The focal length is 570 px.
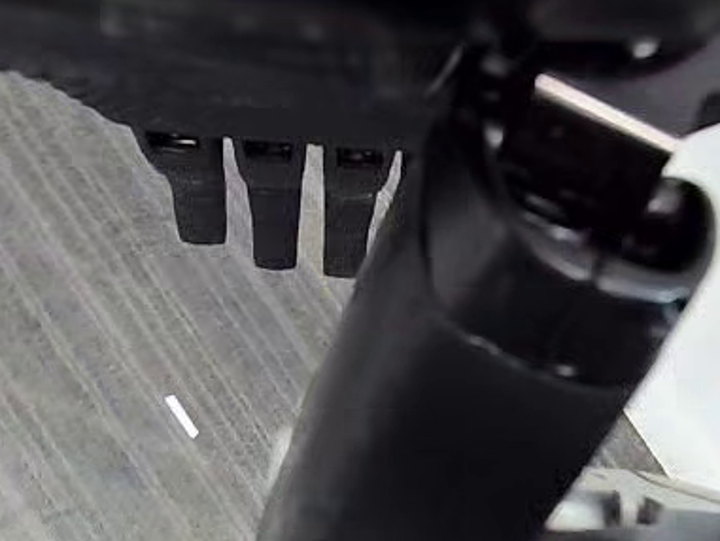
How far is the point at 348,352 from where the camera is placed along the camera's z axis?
64 millimetres

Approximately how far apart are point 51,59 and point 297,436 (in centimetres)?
5.0

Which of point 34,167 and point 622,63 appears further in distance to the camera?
point 34,167

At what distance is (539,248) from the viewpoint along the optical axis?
5.1 centimetres

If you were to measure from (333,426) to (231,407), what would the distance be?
0.612 metres

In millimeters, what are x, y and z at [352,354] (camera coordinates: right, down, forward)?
(-1, 9, 63)

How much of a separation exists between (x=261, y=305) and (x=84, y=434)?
0.760 ft

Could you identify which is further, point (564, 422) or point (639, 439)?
point (639, 439)

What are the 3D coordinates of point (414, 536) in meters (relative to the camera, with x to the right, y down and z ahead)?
(0.006, 0.032, 0.068)

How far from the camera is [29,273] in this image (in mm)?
631

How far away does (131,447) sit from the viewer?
624 millimetres

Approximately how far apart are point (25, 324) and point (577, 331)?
0.689m

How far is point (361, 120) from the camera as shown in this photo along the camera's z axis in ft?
0.229

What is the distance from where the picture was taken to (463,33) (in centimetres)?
5.3

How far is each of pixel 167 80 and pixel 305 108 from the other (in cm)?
1.6

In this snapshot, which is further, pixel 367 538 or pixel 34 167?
pixel 34 167

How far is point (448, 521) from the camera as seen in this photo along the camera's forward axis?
0.216 ft

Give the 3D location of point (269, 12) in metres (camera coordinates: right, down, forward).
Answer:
(-0.008, -0.023, 0.051)

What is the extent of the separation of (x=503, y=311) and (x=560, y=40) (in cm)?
2.6

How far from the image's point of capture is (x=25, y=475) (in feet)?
1.986

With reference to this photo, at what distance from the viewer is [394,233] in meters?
0.060
